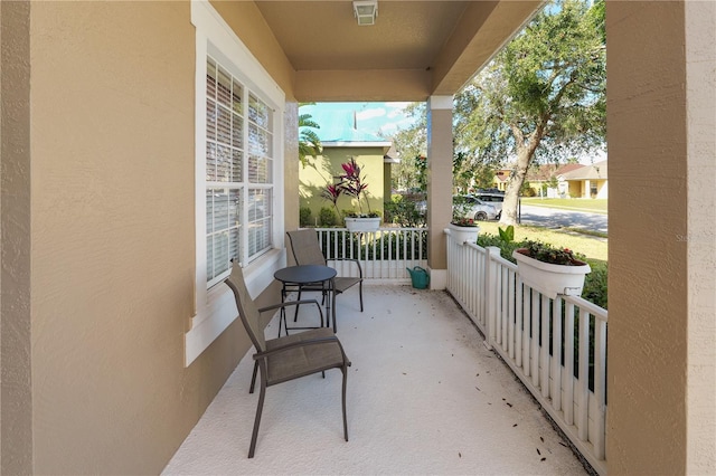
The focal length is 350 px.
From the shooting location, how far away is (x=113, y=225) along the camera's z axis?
4.87 ft

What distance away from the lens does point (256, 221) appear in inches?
154

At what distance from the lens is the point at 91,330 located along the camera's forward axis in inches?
53.7

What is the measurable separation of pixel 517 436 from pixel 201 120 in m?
2.81

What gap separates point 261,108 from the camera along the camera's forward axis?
3943 mm

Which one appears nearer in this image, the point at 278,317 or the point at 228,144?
the point at 228,144

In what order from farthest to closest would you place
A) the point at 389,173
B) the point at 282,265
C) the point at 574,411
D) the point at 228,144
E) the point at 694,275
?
the point at 389,173 > the point at 282,265 > the point at 228,144 > the point at 574,411 > the point at 694,275

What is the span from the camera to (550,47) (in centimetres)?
866

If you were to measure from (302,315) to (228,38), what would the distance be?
299cm

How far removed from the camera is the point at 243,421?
2.23m

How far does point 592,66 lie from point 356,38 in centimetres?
779

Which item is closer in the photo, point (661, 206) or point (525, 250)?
point (661, 206)

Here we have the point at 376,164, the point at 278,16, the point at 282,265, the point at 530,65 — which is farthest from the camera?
the point at 376,164

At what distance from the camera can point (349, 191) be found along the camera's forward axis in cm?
610

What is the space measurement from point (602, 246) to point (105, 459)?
1116 cm

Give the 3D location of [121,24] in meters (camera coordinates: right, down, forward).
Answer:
(-1.04, -0.95, 1.53)

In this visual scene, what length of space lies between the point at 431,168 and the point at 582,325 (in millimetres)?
3633

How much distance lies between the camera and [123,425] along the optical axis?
155 cm

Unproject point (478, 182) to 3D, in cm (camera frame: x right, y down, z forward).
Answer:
(428, -197, 1230)

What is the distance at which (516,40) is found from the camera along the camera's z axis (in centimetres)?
906

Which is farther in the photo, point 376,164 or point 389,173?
point 389,173

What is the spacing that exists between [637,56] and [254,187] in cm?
327

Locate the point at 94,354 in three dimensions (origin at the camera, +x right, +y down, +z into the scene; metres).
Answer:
(-1.05, 0.47, 1.38)
